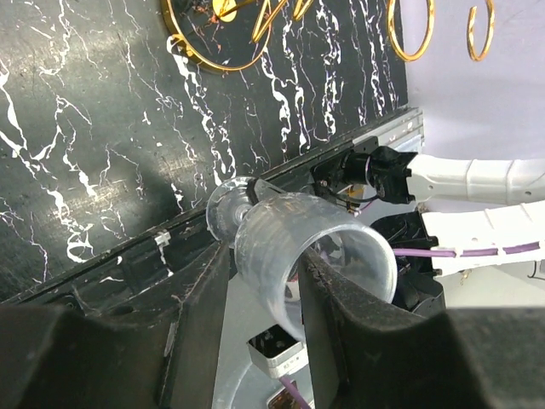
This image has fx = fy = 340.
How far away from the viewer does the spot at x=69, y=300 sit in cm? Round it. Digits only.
38
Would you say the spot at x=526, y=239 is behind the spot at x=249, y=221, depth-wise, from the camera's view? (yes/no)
Yes.
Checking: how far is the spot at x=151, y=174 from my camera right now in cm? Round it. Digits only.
42
